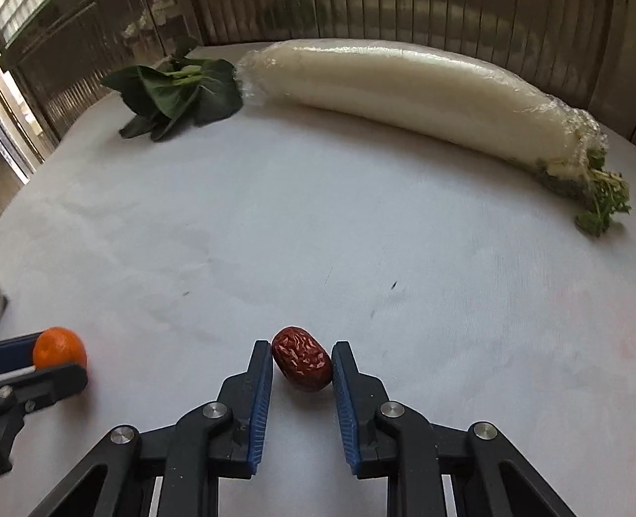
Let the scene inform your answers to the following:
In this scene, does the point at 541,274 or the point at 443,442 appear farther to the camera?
the point at 541,274

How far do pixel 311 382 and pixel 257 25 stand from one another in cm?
48.8

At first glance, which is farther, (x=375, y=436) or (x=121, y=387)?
(x=121, y=387)

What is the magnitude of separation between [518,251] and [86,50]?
85.6 centimetres

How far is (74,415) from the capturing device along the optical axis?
0.383 ft

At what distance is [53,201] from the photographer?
0.778 feet

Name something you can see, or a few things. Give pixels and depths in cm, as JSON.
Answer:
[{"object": "wrapped white radish", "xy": [413, 90], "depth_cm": 18.3}, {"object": "wrinkled red date", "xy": [303, 366], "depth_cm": 11.0}]

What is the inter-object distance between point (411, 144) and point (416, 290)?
0.12 meters

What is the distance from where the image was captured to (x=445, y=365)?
0.409 ft

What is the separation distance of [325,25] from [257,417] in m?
0.46

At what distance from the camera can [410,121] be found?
20.5 centimetres

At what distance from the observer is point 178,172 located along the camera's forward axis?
0.22m

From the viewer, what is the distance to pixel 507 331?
12.9cm

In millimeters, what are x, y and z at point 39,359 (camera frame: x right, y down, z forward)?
(-142, 50, 103)

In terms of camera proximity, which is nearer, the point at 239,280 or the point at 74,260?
the point at 239,280

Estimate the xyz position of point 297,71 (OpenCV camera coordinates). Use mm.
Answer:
(-14, -150, 214)

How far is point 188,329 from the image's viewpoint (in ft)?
0.48

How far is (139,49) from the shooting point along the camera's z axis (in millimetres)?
426
